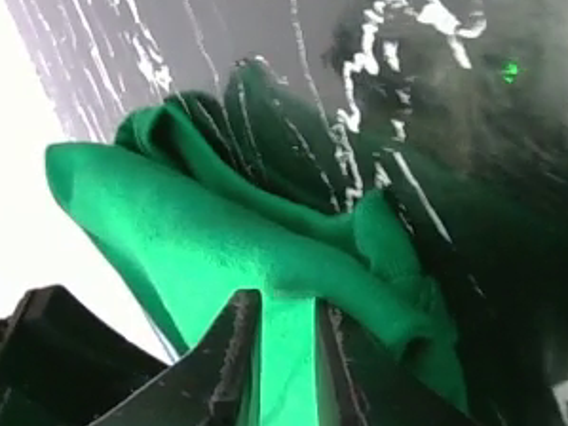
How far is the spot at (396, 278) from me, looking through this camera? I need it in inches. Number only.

5.4

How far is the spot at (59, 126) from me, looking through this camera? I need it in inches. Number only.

32.6

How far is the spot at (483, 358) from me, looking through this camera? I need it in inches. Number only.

5.2

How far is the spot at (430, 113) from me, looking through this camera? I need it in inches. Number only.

4.3

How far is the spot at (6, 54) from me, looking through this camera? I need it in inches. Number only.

30.3

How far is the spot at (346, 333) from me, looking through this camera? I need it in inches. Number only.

4.4

